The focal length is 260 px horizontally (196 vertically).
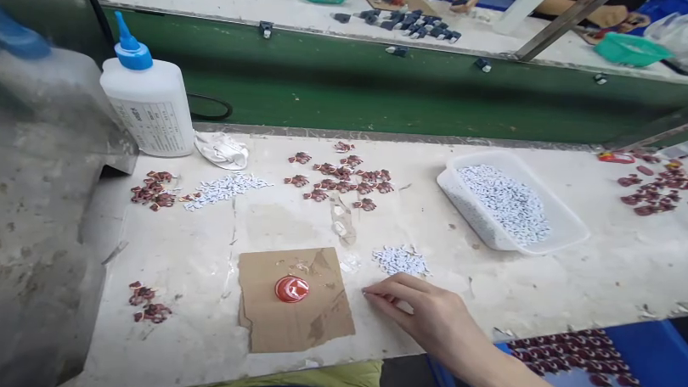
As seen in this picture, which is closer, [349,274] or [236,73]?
[349,274]

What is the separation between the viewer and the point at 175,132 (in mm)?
281

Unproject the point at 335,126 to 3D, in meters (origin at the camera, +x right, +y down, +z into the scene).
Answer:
(-0.020, -0.158, 0.495)

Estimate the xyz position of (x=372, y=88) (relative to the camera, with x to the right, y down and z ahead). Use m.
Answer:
(0.053, -0.303, 0.626)

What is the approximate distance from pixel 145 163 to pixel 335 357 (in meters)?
0.40

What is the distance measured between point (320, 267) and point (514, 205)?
1.134ft

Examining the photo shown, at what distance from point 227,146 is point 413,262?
330 mm

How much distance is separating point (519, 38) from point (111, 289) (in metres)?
1.35

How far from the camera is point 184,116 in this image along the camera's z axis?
27.9cm

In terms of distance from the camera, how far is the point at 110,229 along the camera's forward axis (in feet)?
0.83

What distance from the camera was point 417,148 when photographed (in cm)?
53.7

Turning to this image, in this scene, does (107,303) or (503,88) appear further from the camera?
(503,88)

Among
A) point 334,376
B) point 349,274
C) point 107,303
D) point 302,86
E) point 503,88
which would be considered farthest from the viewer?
point 503,88

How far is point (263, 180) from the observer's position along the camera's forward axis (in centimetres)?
37.0

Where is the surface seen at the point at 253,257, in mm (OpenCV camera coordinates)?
(-112, 104, 305)

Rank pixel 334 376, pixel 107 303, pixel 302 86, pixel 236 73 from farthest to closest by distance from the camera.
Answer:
pixel 302 86 > pixel 236 73 > pixel 334 376 > pixel 107 303

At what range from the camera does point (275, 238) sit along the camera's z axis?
13.09 inches

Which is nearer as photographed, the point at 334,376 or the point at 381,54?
the point at 334,376

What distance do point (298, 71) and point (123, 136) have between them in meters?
0.41

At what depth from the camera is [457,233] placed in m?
0.46

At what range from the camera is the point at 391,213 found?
17.03 inches

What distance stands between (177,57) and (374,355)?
688mm

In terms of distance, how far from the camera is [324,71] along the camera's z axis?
0.59 metres
